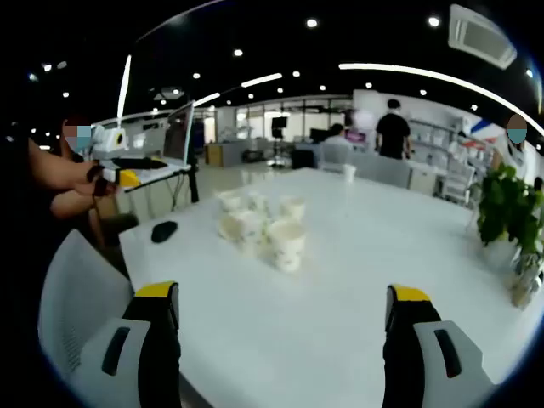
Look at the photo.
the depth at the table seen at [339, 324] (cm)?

~21.8 cm

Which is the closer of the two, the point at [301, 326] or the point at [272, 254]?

the point at [301, 326]

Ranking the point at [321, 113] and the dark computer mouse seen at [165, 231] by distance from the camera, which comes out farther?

the point at [321, 113]

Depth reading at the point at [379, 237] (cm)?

~43.8 cm

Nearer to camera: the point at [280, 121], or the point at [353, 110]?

the point at [353, 110]

